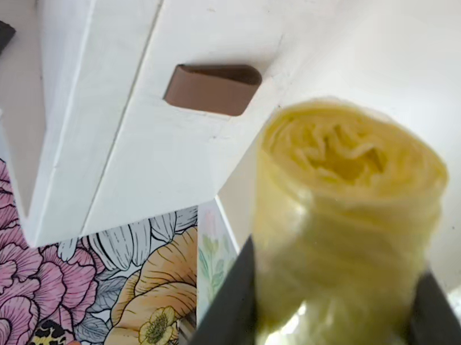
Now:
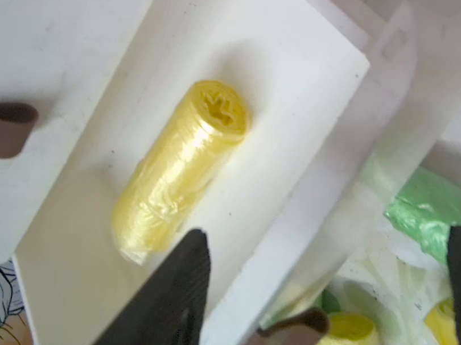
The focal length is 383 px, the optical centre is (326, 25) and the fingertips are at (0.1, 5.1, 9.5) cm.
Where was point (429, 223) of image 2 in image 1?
out of view
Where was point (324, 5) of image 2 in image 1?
out of view
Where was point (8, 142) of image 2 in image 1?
[240, 101]
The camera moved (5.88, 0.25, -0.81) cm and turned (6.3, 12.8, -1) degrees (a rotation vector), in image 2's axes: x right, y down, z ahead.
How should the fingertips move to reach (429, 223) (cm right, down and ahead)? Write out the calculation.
Same point in image 1: out of view, so can't triangulate
Depth ≈ 20.9 cm
Right of the camera ≈ 5.6 cm
Down from the camera ≈ 10.1 cm
From the fingertips = (right, down, depth) − fingertips = (5.6, 10.1, 20.9) − (0.1, 5.1, 9.5) = (5.5, 5.0, 11.4) cm
Between the fingers? no
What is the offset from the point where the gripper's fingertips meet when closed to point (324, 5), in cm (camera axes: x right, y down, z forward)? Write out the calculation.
Same point in image 1: out of view, so can't triangulate
Depth ≈ 12.8 cm
Right of the camera = (x − centre x) × depth / focal length = (324 − 326) × 12.8 / 383 = -0.1 cm
Down from the camera = (y − centre y) × depth / focal length = (5 − 25) × 12.8 / 383 = -0.7 cm
From the fingertips = (right, down, depth) − fingertips = (-0.1, -0.7, 12.8) − (0.1, 5.1, 9.5) = (-0.2, -5.8, 3.3) cm
Between the fingers? no
